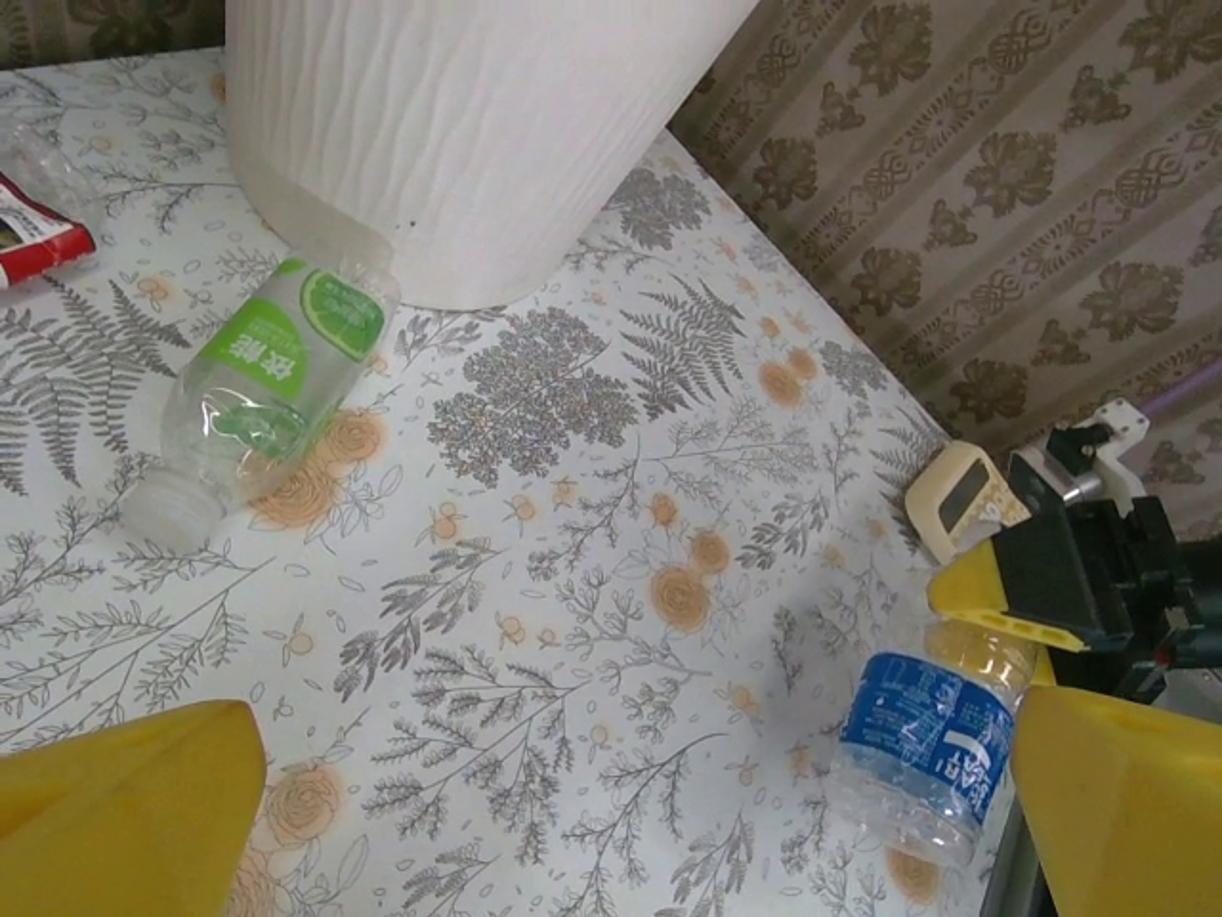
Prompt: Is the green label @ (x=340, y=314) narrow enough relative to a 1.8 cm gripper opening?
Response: no

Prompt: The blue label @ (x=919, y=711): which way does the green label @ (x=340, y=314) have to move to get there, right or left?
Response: right

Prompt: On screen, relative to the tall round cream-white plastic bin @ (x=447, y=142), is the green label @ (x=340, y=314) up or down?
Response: down

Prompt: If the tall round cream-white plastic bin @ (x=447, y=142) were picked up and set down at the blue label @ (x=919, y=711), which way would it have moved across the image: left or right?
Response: right

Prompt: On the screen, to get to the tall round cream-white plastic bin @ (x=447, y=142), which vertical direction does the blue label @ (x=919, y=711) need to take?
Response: up

